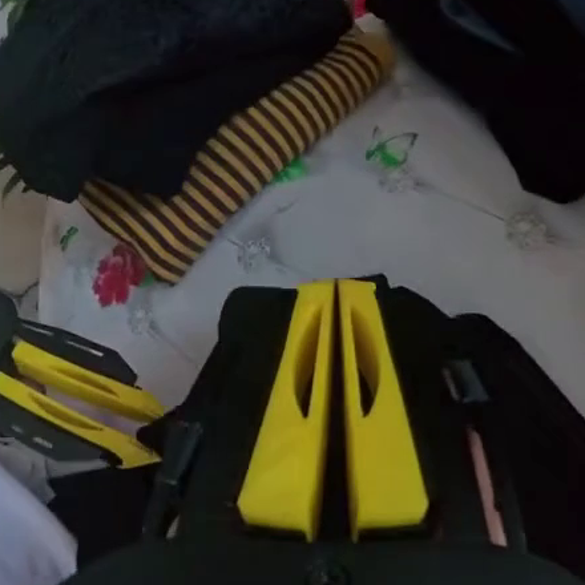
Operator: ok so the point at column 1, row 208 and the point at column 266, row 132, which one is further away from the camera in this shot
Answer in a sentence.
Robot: The point at column 1, row 208 is deeper.
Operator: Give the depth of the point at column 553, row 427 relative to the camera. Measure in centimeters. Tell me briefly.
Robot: Close to 21.4 cm.
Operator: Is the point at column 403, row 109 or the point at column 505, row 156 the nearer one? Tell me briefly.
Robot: The point at column 505, row 156, I think.
